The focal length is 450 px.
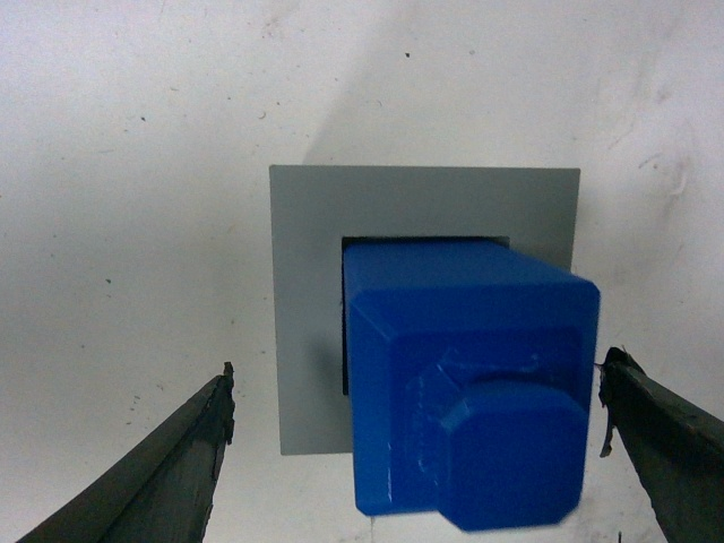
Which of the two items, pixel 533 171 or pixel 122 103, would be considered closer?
pixel 533 171

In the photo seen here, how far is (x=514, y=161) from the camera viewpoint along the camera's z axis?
0.650 feet

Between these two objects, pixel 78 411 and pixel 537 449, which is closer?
pixel 537 449

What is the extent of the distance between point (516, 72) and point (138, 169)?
0.543 ft

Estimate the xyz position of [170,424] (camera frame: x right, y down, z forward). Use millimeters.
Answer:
(-35, 27, 82)

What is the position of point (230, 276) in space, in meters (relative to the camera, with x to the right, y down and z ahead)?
(-0.058, 0.000, 0.199)

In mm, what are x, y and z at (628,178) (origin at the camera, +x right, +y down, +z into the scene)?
(122, -45, 204)

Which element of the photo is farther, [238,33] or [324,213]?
[238,33]

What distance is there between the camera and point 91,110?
183 mm

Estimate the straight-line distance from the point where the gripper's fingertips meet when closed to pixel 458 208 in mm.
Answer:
55

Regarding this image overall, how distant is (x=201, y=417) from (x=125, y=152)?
14.7 cm

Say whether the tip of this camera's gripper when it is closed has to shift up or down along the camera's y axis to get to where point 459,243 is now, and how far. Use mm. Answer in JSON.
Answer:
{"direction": "up", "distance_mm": 32}

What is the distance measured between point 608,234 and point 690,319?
6.6cm

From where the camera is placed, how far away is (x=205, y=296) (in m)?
0.199

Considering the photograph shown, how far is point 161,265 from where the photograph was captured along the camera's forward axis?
0.196 m

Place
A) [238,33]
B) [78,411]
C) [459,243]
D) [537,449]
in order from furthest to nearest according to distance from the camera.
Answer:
[78,411] → [238,33] → [459,243] → [537,449]

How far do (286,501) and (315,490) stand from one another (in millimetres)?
16

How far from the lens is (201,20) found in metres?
0.179

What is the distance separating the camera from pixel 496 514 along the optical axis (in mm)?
68

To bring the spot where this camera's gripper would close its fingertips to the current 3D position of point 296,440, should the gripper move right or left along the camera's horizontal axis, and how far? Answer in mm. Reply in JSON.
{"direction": "left", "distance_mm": 28}

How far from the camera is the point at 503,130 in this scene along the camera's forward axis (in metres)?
0.195

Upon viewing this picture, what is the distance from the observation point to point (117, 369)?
20.3 centimetres

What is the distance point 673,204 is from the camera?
21.2cm

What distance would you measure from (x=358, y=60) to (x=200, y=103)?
2.67 inches

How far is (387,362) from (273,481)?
185 mm

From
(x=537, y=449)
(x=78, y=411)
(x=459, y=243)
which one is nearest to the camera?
(x=537, y=449)

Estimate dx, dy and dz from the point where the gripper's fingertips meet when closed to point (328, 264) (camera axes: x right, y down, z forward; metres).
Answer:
(-0.018, -0.026, 0.031)
